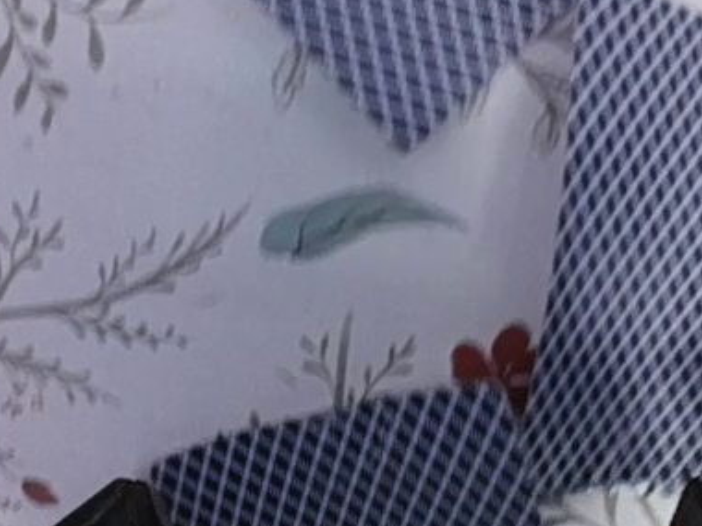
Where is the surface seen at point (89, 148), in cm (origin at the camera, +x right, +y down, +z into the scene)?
(-4.2, -1.7, 9.4)

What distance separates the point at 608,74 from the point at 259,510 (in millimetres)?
95

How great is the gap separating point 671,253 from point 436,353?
0.144 ft

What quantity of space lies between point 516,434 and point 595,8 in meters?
0.073

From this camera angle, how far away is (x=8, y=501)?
4.04 inches

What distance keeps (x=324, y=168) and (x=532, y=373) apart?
1.92 inches

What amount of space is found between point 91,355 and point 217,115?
0.045 meters

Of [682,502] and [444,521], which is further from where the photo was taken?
[444,521]

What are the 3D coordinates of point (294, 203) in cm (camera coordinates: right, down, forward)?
(-0.9, -0.9, 9.6)

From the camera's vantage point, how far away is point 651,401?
0.335 ft

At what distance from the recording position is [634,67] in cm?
9.3

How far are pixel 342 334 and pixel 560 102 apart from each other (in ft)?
0.169

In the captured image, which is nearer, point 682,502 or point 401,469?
point 682,502

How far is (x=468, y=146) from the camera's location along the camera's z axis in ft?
0.316

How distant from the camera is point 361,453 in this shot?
0.103m

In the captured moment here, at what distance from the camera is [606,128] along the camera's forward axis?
95mm

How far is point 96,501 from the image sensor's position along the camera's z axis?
0.277 ft

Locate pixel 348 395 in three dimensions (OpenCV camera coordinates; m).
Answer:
(-0.001, 0.022, 0.102)

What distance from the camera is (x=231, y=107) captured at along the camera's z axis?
9.4 cm

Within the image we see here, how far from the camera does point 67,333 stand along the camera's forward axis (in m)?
0.098
